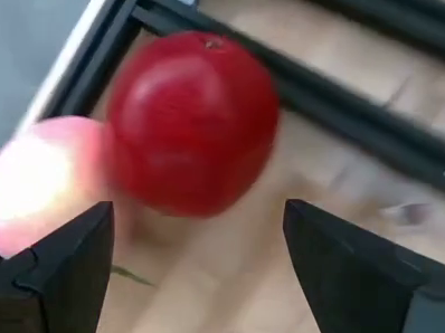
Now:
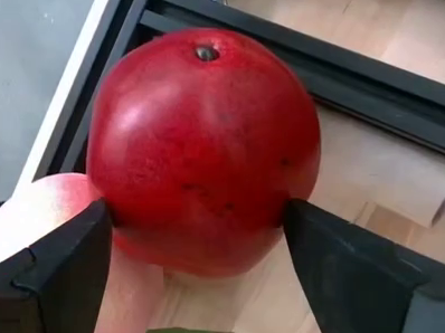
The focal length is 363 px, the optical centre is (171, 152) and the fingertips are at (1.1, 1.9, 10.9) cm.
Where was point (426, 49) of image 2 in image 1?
[341, 61]
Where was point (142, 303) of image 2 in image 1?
[128, 229]
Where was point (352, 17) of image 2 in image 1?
[291, 31]
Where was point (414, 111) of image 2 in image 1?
[328, 104]
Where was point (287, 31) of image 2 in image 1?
[242, 35]
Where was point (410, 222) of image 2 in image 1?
[317, 186]
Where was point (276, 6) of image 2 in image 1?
[237, 16]
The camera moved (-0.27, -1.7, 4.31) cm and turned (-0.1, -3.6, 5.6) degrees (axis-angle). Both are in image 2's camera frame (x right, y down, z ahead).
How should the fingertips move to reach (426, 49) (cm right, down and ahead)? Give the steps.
Same point in image 1: (341, 61)
Lens distortion: small
With the camera's turn undone = (341, 61) rotated by (0.1, 3.6, -5.6) degrees = (360, 40)
Shift in x = 360 - 426 = -66 px
Pixels from centre = 360 - 171 = 189 px
Depth = (focal length · move right - pixels from centre · move ahead) / shift = (363 · (-0.27) - 189 · 4.31) / (-66) = (-98.01 - 814.59) / (-66) = -912.6 / (-66) = 13.8 cm
Right of the camera = (x - centre x) · depth / focal length = (426 - 171) · 13.8 / 363 = 9.7 cm
Down from the camera = (y - centre y) · depth / focal length = (49 - 152) · 13.8 / 363 = -3.9 cm
Offset = (right, down, depth) - fingertips = (9.7, -3.9, 13.8) - (1.1, 1.9, 10.9) = (8.6, -5.8, 2.9) cm
If I closed now, would that point be between the fingertips? no
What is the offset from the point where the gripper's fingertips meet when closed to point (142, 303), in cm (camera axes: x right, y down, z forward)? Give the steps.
Same point in image 1: (128, 229)
Lens distortion: small
With the camera's turn undone = (128, 229) rotated by (0.1, 3.6, -5.6) degrees = (159, 231)
Shift in y = 231 - 303 = -72 px
Pixels from centre = 231 - 152 = 79 px
Depth = (focal length · move down - pixels from centre · move ahead) / shift = (363 · (-1.7) - 79 · 4.31) / (-72) = (-617.1 - 340.49) / (-72) = -957.59 / (-72) = 13.3 cm
Right of the camera = (x - centre x) · depth / focal length = (142 - 171) · 13.3 / 363 = -1.1 cm
Down from the camera = (y - centre y) · depth / focal length = (303 - 152) · 13.3 / 363 = 5.5 cm
Offset = (right, down, depth) - fingertips = (-1.1, 5.5, 13.3) - (1.1, 1.9, 10.9) = (-2.2, 3.6, 2.4) cm
If I closed now, would that point be between the fingertips? no
